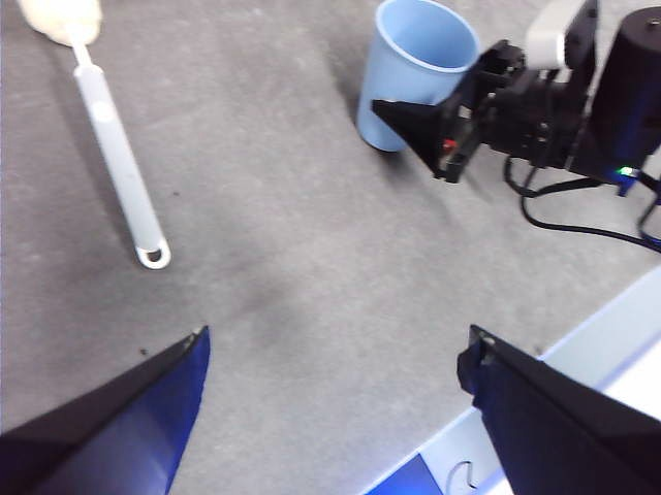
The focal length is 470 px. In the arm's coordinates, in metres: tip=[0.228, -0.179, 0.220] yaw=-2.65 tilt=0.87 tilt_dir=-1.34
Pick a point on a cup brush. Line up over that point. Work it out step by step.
Cup brush: at (114, 165)
Where the gripper would land: (245, 427)
Error right in the picture ≈ -0.111 m
Error up in the picture ≈ 0.170 m
Picture right, in the arm's axes = (cos(yaw), sin(yaw)) = (cos(-2.65), sin(-2.65)) = (-0.882, -0.472)
Picture up, in the arm's axes = (-sin(yaw), cos(yaw)) = (0.472, -0.882)
Move = error right × picture right + error up × picture up = -0.111 × (-0.882, -0.472) + 0.170 × (0.472, -0.882) = (0.178, -0.098) m
New position = tip + move = (0.228, -0.179) + (0.178, -0.098) = (0.406, -0.277) m
Length of the move = √(0.178² + (-0.098)²) = 0.203 m
Already lined up (within 0.02 m)? 0.203 ≥ 0.02, so no
